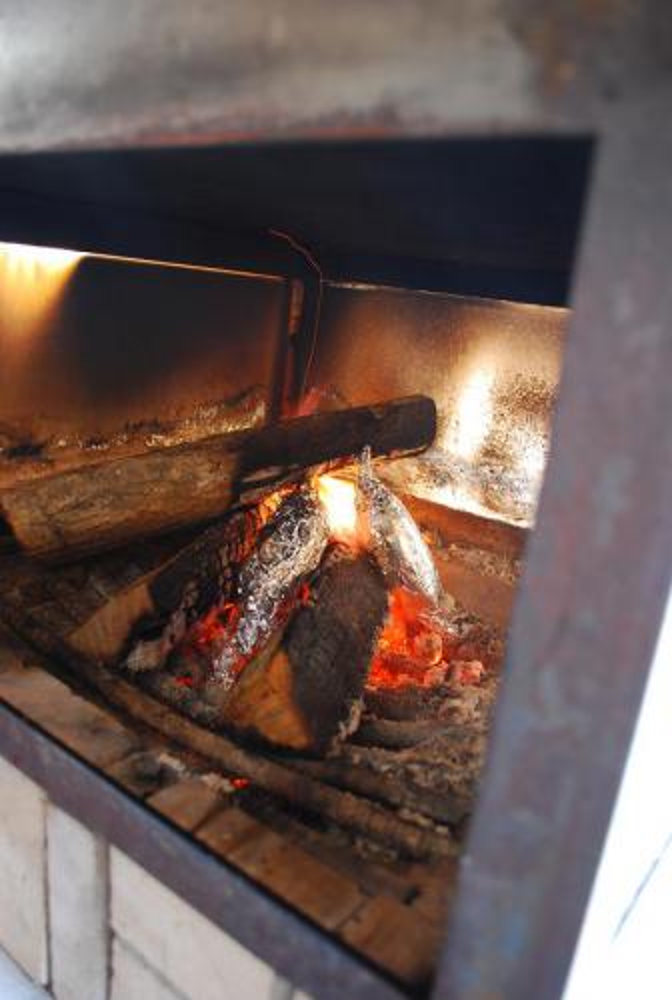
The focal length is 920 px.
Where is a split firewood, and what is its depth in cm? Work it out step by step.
Location: (273, 579)
Opposite edges: (219, 683), (315, 493)
Size in the image = sqrt((315 - 219)^2 + (683 - 493)^2) = 213 px
Physical size ≈ 25.7 cm
Depth = focal length * physical size / size in the image = 920 * 25.7 / 213 = 111.0 cm
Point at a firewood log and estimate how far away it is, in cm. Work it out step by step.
Location: (315, 663)
Opposite edges: (269, 743), (373, 565)
Size in the image = sqrt((373 - 269)^2 + (743 - 565)^2) = 206 px
Physical size ≈ 20.5 cm
Depth = focal length * physical size / size in the image = 920 * 20.5 / 206 = 91.6 cm
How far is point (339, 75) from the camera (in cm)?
54.5
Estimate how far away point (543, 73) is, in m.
0.508
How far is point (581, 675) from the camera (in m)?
0.536
